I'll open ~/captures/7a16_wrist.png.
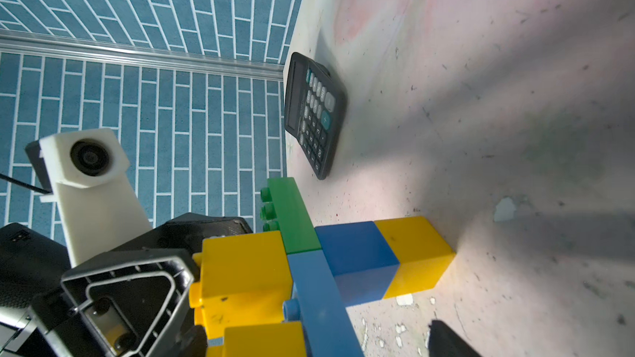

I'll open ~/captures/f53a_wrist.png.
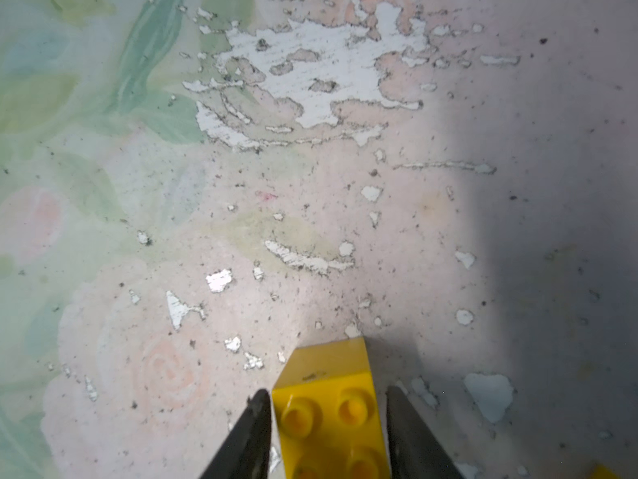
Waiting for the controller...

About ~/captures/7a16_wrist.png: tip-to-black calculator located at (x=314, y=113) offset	0.2 cm right / 2.7 cm up / 28.1 cm forward
